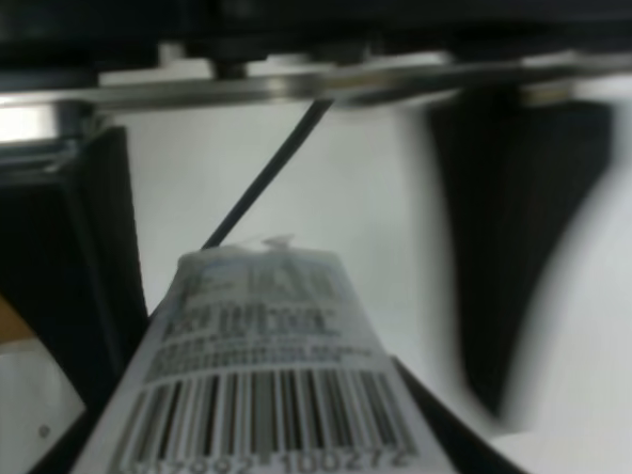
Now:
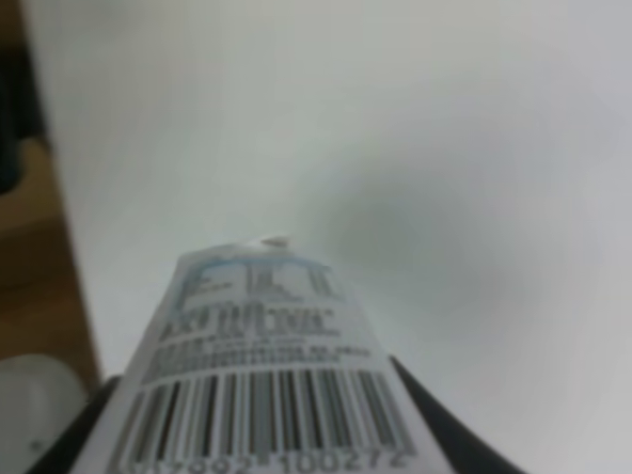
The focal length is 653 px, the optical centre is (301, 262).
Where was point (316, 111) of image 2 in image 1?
[377, 134]
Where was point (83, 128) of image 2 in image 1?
[142, 117]
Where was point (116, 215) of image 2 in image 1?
[162, 206]
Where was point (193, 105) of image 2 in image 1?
[255, 110]
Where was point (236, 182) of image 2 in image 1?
[287, 192]
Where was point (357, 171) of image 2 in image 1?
[411, 199]
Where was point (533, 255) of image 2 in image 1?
[584, 312]
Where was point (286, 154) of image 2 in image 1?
[342, 172]
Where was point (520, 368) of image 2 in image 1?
[558, 426]
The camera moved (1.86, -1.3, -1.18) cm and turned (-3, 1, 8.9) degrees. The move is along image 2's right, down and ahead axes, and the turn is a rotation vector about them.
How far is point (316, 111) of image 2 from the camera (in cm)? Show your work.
Match in image 1: (377, 134)
Lens distortion: small
With the camera's turn undone = (377, 134) rotated by (3, -1, -8.9) degrees = (343, 89)
Shift in x = 343 - 316 = 27 px
Pixels from centre = 343 - 301 = 42 px
Depth = (focal length × move right - pixels from centre × move ahead) / shift = (653 × 1.86 - 42 × (-1.18)) / 27 = (1214.58 - (-49.56)) / 27 = 1264.14 / 27 = 46.8 cm
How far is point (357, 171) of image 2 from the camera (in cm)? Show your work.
Match in image 1: (411, 199)
Lens distortion: small
With the camera's turn undone = (411, 199) rotated by (3, -1, -8.9) degrees = (386, 149)
Shift in x = 386 - 357 = 29 px
Pixels from centre = 386 - 301 = 85 px
Depth = (focal length × move right - pixels from centre × move ahead) / shift = (653 × 1.86 - 85 × (-1.18)) / 29 = (1214.58 - (-100.3)) / 29 = 1314.88 / 29 = 45.3 cm
